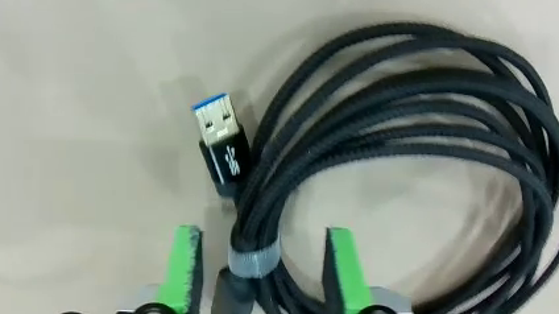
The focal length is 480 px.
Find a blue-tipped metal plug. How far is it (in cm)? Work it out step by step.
Pixel: (220, 137)
Edges: (209, 99), (238, 187)
Size in the image = sqrt((238 - 209)^2 + (187 - 99)^2) = 93 px
Physical size: about 3.1 cm
Distance = focal length * physical size / size in the image = 480 * 3.1 / 93 = 16.0 cm
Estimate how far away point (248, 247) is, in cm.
15.6
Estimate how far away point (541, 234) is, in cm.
15.6
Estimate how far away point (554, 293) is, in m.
0.189
